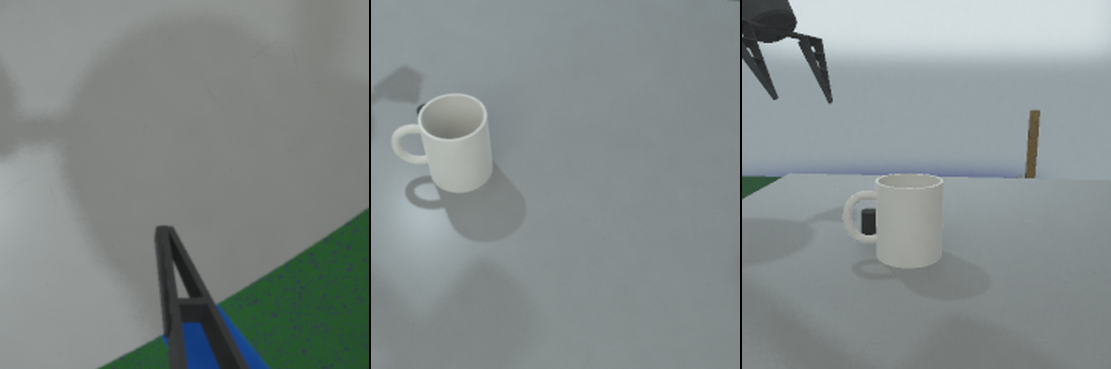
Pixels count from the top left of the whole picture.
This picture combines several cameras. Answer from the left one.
Relative to the camera, is the surface at <285, 310> farther off than the surface at <147, 190>?
A. Yes B. No

A. Yes

I want to know how far the surface at <74, 322> is from the camera.
A. 50 inches B. 26 inches C. 14 inches D. 7 inches

C. 14 inches

does the surface at <219, 168> sit further than 30 inches away from the lens
A. Yes B. No

B. No

What distance is the surface at <253, 211> from the camera at?
A. 14 inches B. 4 inches C. 8 inches

A. 14 inches

Please determine how far apart the surface at <74, 322> and the surface at <219, 168> are.

5 inches

From the surface at <285, 310>, how far is the surface at <253, 211>?
A. 47 inches B. 89 inches

A. 47 inches

